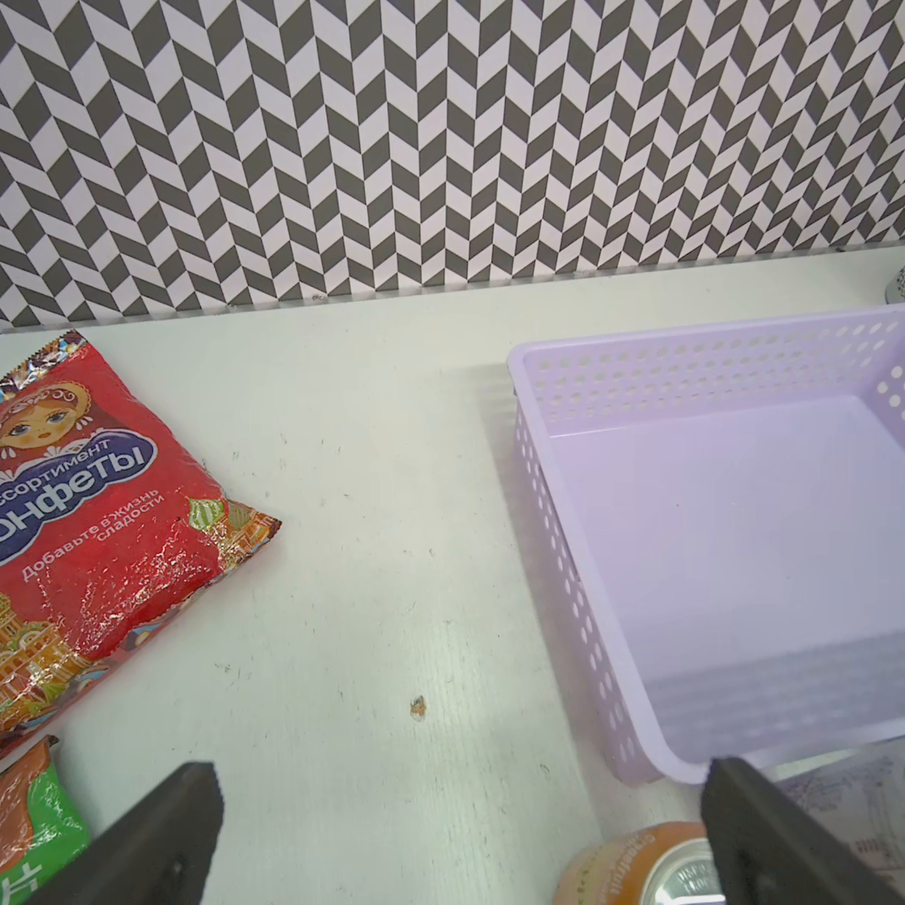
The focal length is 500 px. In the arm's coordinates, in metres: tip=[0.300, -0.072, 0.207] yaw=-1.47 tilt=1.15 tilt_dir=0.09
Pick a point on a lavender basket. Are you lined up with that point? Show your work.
Lavender basket: pixel (798, 549)
Where the gripper would land if it went straight down: (433, 866)
Error right in the image ≈ 0.254 m
Error up in the image ≈ 0.170 m
Image right, in the arm's axes = (cos(yaw), sin(yaw)) = (cos(-1.47), sin(-1.47)) = (0.101, -0.995)
Image up, in the arm's axes = (-sin(yaw), cos(yaw)) = (0.995, 0.101)
Move = error right × image right + error up × image up = 0.254 × (0.101, -0.995) + 0.170 × (0.995, 0.101) = (0.195, -0.236) m
New position = tip + move = (0.300, -0.072) + (0.195, -0.236) = (0.495, -0.308) m
Distance to move = √(0.195² + (-0.236)²) = 0.306 m
Lined up (within 0.02 m)? 0.306 ≥ 0.02, so no
